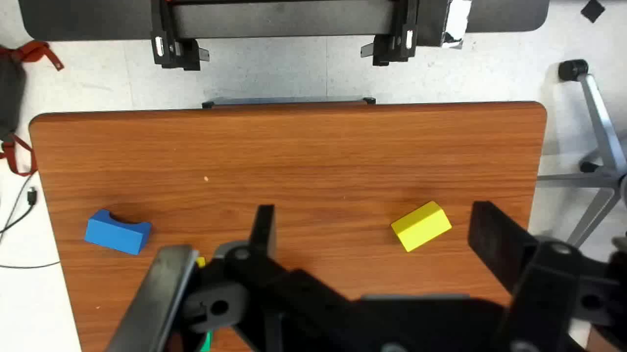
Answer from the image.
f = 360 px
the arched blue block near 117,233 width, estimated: 35 mm
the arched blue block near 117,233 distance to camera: 404 mm
